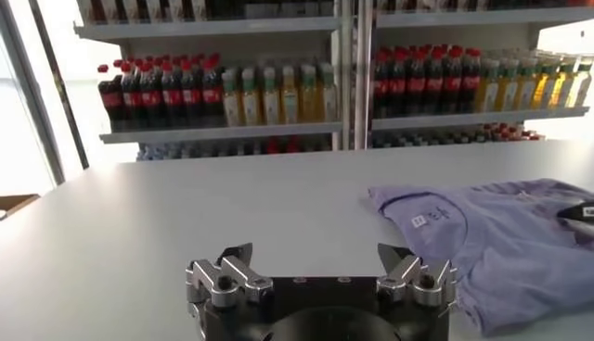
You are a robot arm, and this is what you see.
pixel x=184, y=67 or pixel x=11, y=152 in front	pixel x=184, y=67
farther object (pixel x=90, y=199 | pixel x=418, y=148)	pixel x=418, y=148
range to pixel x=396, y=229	384 mm
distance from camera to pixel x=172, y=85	1070 mm
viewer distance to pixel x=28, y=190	1858 mm
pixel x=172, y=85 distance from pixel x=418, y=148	861 mm
